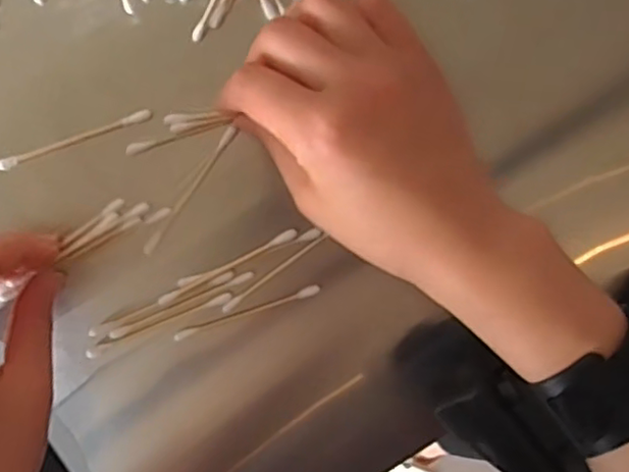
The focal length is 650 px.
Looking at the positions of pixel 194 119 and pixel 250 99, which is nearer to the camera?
pixel 250 99

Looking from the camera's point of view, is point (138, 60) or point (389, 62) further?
point (138, 60)

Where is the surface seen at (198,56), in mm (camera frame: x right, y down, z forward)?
(-54, -84, 308)

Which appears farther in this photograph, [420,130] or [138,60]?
[138,60]

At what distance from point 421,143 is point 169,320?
151 mm

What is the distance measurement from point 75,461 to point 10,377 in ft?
0.25

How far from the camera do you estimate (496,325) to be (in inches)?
9.89

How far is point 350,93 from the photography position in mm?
243

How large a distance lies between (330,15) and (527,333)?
14.8 centimetres

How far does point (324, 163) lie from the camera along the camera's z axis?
0.24 meters

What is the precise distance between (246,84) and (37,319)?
0.14m

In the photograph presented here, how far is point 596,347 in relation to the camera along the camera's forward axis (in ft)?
0.79

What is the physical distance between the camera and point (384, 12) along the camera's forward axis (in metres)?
0.26

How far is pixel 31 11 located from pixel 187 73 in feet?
0.24

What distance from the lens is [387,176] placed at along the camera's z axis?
24.3 centimetres

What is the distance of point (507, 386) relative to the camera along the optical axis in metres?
0.28

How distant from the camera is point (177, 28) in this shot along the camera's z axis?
305 mm

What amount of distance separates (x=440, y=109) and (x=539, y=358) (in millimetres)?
104

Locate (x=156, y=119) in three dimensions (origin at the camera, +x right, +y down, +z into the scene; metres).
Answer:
(-0.073, -0.054, 0.306)

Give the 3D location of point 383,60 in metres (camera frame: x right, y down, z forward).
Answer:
(0.027, -0.069, 0.253)

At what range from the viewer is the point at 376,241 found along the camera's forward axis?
0.26 meters
